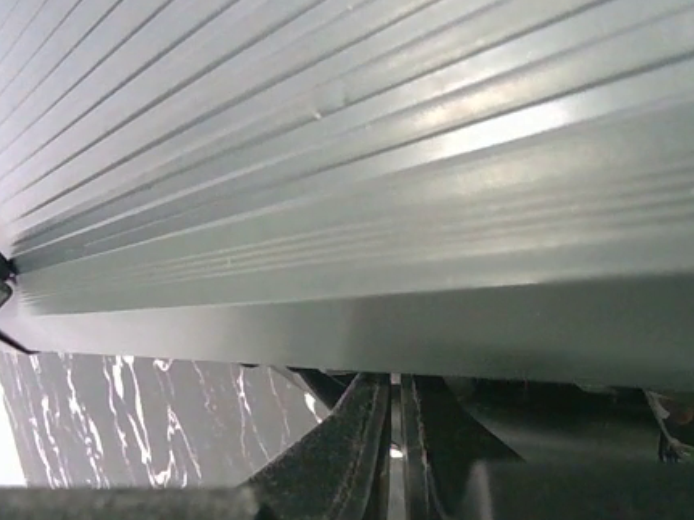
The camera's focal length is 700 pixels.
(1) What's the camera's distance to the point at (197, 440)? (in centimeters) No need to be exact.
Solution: 36 centimeters
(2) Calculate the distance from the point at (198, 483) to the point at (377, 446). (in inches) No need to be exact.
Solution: 12 inches
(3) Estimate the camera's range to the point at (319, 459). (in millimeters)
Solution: 88 millimeters
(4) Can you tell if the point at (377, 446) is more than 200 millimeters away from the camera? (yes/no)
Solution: no
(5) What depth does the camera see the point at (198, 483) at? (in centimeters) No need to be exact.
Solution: 38 centimeters
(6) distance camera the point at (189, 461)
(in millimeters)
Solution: 378 millimeters
